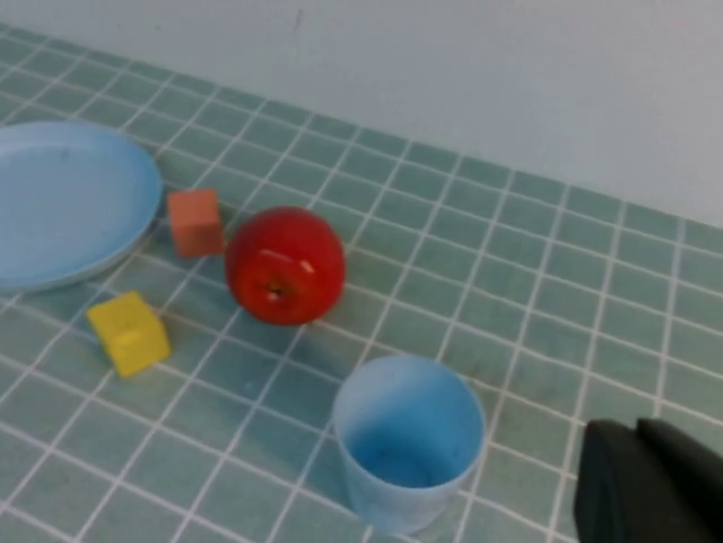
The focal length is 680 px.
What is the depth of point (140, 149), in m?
0.59
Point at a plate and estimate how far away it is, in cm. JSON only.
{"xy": [81, 189], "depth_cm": 56.3}
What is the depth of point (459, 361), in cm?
47.7
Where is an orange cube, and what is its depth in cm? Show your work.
Position in the image: (197, 229)
Edges: (190, 192), (201, 255)
Size in the image = √((201 - 190)² + (255 - 192)²) = 64 px
Real size ≈ 4.9 cm
Depth = focal length × real size / size in the image = 680 × 4.9 / 64 = 52.1 cm
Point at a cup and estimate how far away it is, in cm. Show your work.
Position in the image: (410, 424)
Edges: (394, 356), (431, 521)
Size in the image = √((431 - 394)² + (521 - 356)²) = 169 px
Real size ≈ 9.3 cm
Depth = focal length × real size / size in the image = 680 × 9.3 / 169 = 37.4 cm
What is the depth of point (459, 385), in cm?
36.6
